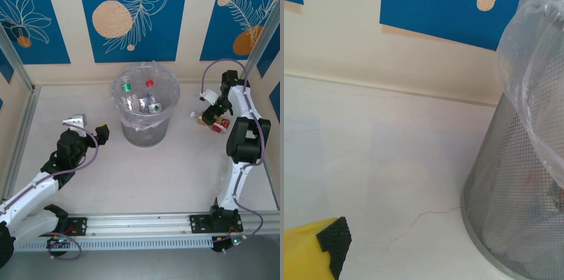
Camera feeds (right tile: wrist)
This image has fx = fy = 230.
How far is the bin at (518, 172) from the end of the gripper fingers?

Roughly 5.8 inches.

